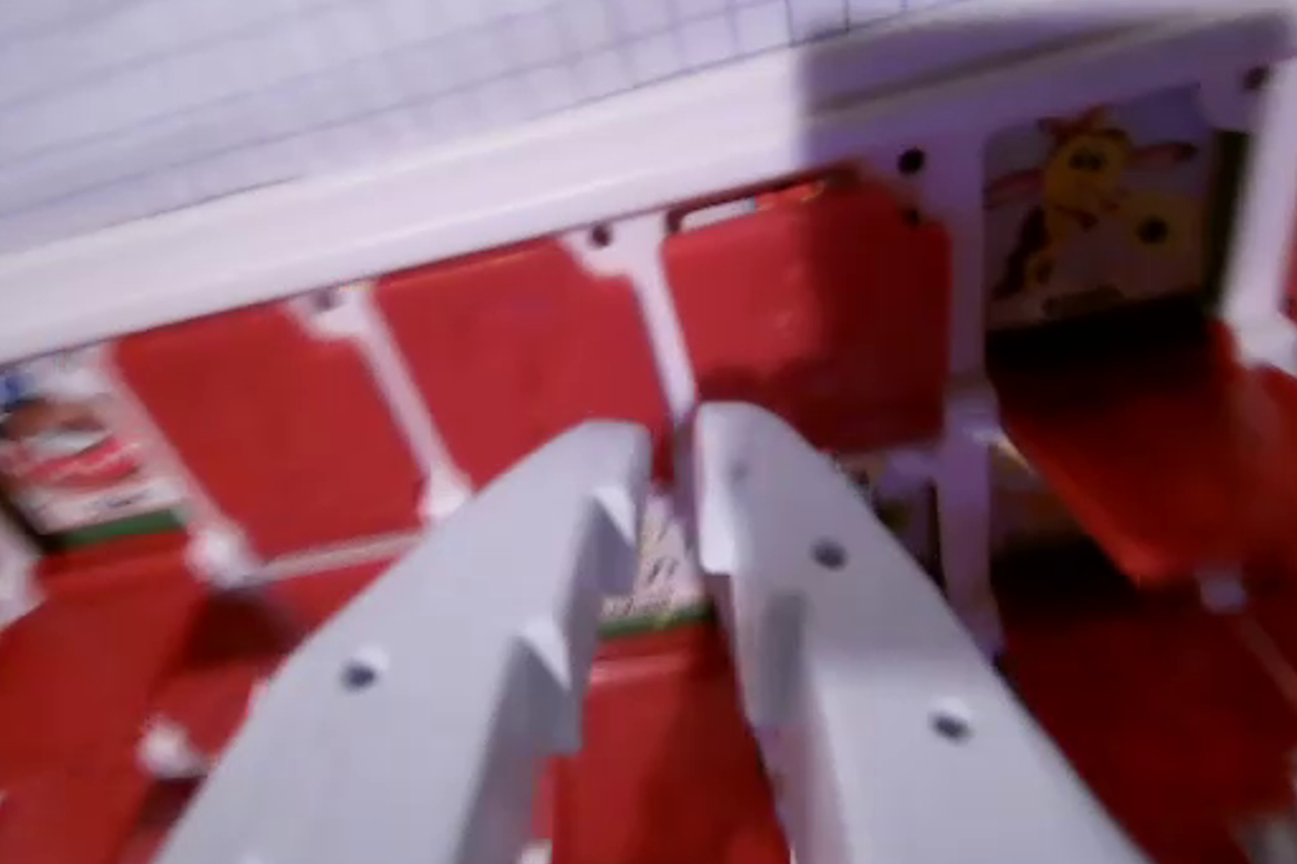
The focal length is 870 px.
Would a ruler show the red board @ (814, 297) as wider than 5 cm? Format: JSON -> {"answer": false}
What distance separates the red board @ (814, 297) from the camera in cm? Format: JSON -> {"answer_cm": 9.1}
